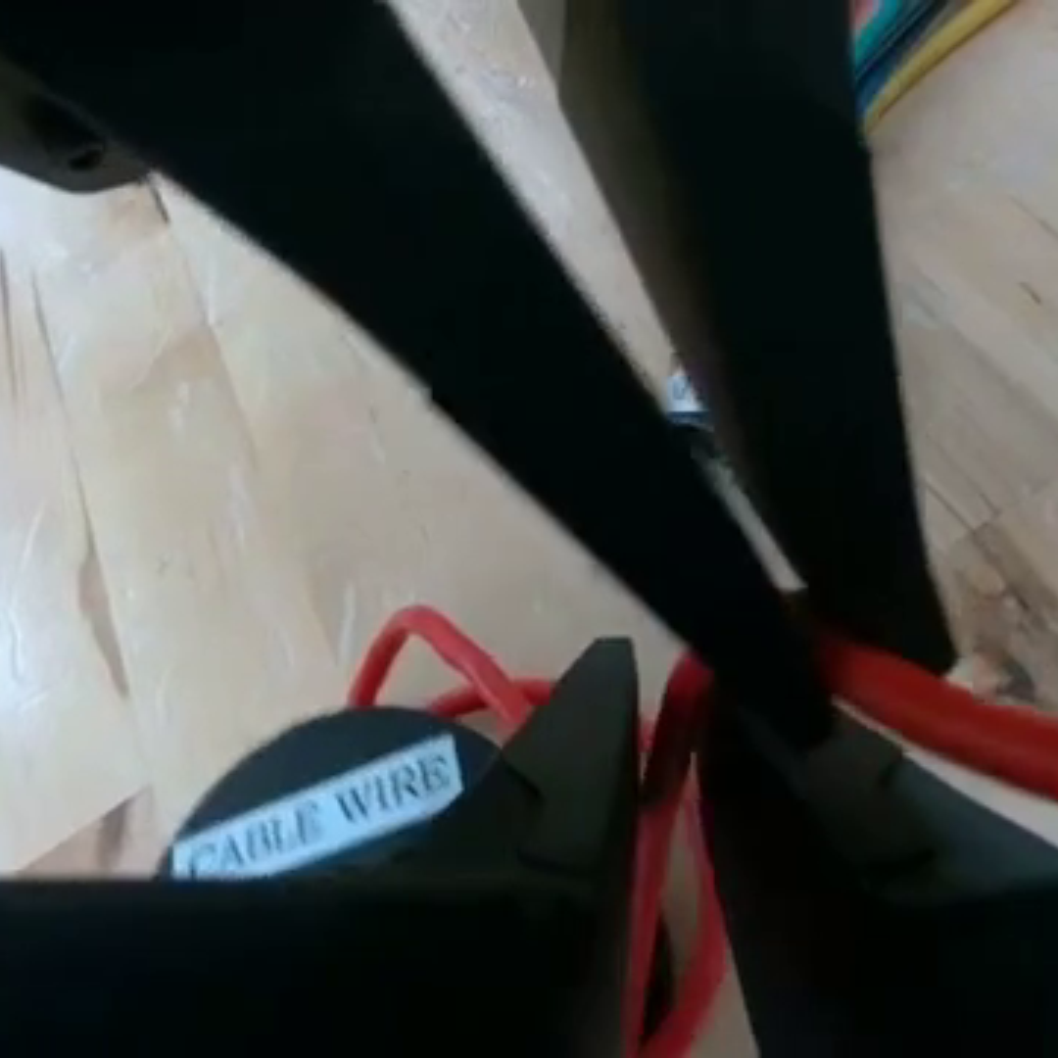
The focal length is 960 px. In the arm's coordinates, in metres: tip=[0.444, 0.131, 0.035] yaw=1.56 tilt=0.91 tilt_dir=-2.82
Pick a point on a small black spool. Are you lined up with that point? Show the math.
Small black spool: pixel (324, 800)
Spot straight below the gripper: (662, 685)
Gap right in the picture ≈ -0.039 m
Gap up in the picture ≈ -0.011 m
Picture right, in the arm's axes = (cos(yaw), sin(yaw)) = (cos(1.56), sin(1.56)) = (0.011, 1.000)
Picture up, in the arm's axes = (-sin(yaw), cos(yaw)) = (-1.000, 0.011)
Move = gap right × picture right + gap up × picture up = -0.039 × (0.011, 1.000) + (-0.011) × (-1.000, 0.011) = (0.011, -0.039) m
New position = tip + move = (0.444, 0.131) + (0.011, -0.039) = (0.455, 0.092) m
Length of the move = √(0.011² + (-0.039)²) = 0.041 m
Lined up (within 0.02 m)? 0.041 ≥ 0.02, so no
